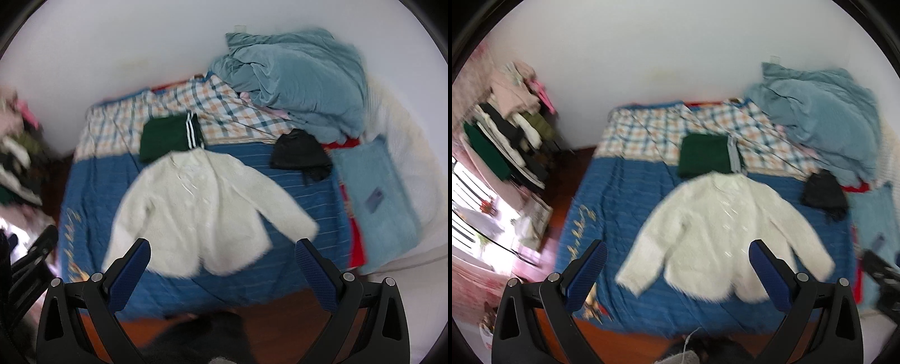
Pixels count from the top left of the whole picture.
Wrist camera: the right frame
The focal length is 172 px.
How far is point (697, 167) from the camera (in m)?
0.80
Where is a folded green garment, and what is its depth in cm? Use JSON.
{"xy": [704, 157], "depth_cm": 82.2}
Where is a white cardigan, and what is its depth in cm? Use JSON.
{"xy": [721, 232], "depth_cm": 66.0}
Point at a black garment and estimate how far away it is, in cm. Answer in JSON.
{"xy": [822, 193], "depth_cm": 64.2}
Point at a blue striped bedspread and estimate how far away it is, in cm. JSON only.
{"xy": [620, 201], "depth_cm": 80.1}
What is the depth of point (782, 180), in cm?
76.0
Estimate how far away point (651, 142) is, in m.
1.00
